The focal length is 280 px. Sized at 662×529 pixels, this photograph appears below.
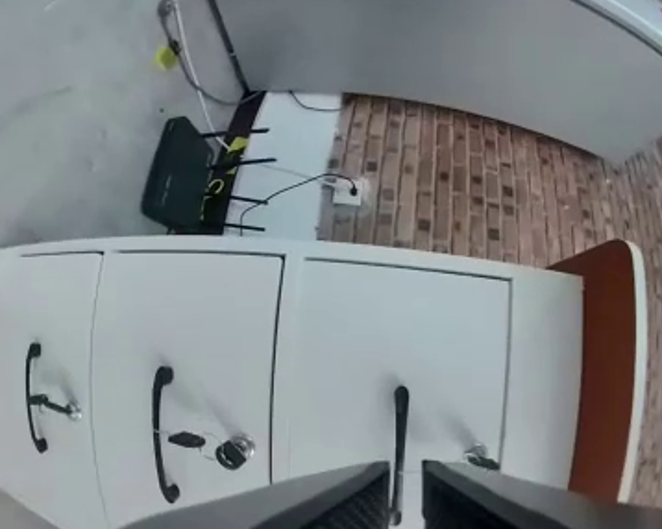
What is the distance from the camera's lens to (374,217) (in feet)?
2.806

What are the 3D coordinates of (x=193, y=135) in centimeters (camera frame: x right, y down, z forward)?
(-36.6, -33.7, 73.1)

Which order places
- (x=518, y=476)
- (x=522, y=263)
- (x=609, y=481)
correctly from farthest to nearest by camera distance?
(x=522, y=263) > (x=518, y=476) > (x=609, y=481)

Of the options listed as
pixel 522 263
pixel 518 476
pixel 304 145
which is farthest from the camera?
pixel 304 145

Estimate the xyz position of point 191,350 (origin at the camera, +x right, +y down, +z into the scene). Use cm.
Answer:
(-11.1, 6.2, 21.3)

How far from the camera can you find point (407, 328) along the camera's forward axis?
0.197 m

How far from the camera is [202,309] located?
220 mm

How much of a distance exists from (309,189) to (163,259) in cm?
69.5

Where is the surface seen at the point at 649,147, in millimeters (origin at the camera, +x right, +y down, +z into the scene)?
(1594, -765, 871)

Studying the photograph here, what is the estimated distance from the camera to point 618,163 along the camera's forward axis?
0.768 meters

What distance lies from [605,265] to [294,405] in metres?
0.275

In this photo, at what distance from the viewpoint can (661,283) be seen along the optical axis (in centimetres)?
65.9

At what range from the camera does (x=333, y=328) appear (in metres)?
0.204

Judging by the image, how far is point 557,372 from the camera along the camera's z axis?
0.166 m

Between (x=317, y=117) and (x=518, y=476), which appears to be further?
(x=317, y=117)

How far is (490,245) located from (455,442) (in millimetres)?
771

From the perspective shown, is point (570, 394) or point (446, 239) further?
point (446, 239)

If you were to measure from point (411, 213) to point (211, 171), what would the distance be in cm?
61.4

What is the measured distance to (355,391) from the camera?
189 millimetres

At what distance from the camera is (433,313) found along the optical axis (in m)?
0.197

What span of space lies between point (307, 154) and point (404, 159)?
0.310 metres

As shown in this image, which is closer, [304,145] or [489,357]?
[489,357]

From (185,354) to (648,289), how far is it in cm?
142.1
